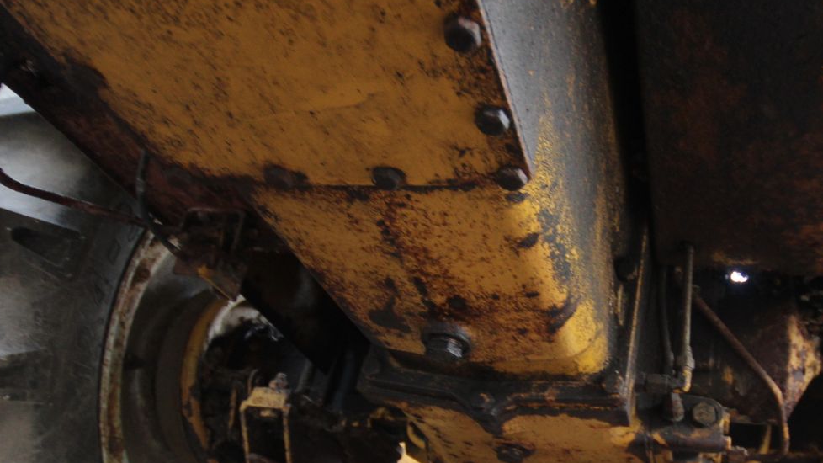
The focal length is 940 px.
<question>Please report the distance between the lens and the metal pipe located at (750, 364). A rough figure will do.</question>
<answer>1.3 m</answer>
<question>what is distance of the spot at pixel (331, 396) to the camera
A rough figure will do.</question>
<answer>1.4 m</answer>
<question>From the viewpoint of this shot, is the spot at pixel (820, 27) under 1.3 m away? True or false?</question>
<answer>true</answer>
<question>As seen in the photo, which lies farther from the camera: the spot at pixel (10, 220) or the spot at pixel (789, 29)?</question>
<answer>the spot at pixel (10, 220)</answer>
